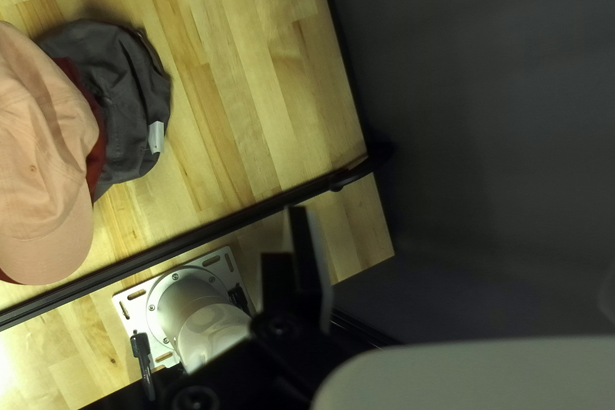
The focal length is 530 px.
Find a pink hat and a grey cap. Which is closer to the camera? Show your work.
Pink hat: pixel (9, 118), depth ~ 52.2 cm
Grey cap: pixel (109, 50), depth ~ 61.3 cm
Compare the depths: 52.2 < 61.3
Closer: pink hat
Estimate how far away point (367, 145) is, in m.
0.81
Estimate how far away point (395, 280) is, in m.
0.90
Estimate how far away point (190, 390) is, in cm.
9.4
